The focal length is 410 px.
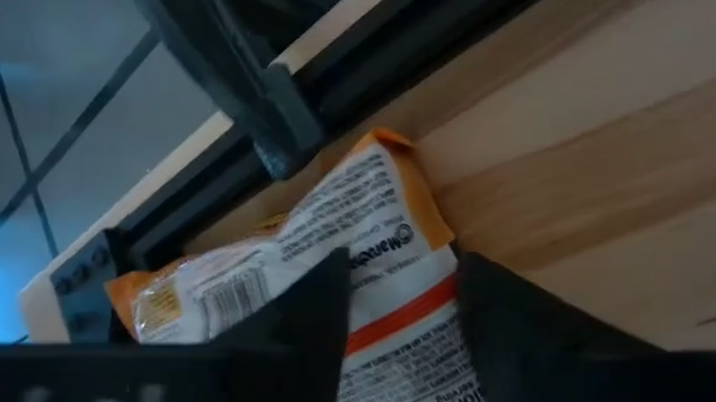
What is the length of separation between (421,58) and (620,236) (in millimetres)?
71

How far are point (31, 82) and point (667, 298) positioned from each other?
8.147ft

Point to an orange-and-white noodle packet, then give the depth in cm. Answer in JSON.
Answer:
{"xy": [396, 282], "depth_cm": 10.8}

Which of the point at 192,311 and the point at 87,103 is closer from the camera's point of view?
the point at 192,311

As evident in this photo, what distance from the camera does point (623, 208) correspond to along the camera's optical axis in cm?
9.9

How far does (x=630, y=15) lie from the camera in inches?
3.70

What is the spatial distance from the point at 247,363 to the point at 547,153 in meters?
0.10

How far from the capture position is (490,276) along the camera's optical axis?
86 mm

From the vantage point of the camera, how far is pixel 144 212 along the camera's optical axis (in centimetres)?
17.1

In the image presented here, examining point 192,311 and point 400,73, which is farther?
point 192,311

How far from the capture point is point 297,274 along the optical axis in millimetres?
122

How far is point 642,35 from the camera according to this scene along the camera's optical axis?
0.305 ft

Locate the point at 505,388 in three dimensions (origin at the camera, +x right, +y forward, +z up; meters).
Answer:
(0.028, 0.076, -0.036)

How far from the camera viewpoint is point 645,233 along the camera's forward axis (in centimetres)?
9.7

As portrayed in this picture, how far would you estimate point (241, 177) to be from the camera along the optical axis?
14.9 centimetres

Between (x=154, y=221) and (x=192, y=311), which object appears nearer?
(x=192, y=311)

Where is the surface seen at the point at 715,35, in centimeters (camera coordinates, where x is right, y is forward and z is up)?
(8.0, 8.7, 3.7)

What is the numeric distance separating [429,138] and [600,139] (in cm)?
4.6
